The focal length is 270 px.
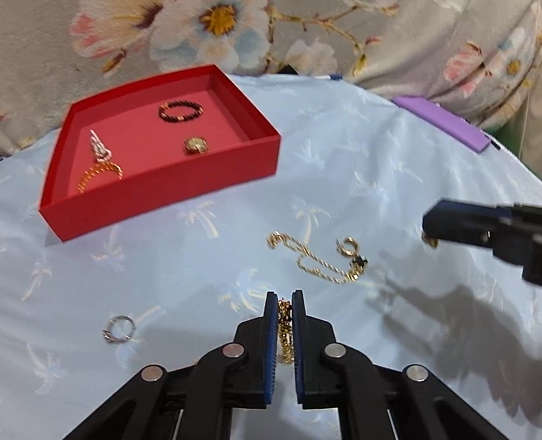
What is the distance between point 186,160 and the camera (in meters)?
0.21

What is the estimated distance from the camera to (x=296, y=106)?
1.281ft

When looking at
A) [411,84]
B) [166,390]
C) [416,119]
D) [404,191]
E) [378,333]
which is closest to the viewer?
[166,390]

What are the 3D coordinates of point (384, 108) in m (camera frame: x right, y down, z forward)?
(0.230, -0.234, 0.480)

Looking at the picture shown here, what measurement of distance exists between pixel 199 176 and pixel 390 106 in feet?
1.52

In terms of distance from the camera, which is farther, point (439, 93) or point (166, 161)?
point (439, 93)

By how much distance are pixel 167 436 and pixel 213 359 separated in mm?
30

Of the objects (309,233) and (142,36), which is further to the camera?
(142,36)

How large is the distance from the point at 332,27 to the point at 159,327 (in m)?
0.58

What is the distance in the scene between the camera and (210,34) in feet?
1.25

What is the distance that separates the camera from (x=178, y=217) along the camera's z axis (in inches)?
9.14

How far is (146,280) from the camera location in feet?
0.60

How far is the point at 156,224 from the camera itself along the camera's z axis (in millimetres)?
224

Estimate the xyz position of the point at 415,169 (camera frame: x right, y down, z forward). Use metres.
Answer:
(0.197, -0.072, 0.324)

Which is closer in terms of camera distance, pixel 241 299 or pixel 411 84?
pixel 241 299

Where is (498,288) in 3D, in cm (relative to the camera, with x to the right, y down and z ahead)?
(21.8, 6.4, 18.0)

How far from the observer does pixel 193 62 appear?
0.42m

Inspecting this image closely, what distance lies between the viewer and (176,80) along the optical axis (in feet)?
1.19

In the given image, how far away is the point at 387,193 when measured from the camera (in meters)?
0.27

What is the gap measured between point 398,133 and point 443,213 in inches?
12.98

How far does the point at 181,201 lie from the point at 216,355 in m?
0.20

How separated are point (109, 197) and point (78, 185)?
0.10m

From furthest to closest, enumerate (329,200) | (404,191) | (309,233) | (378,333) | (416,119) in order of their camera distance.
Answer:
(416,119), (404,191), (329,200), (309,233), (378,333)
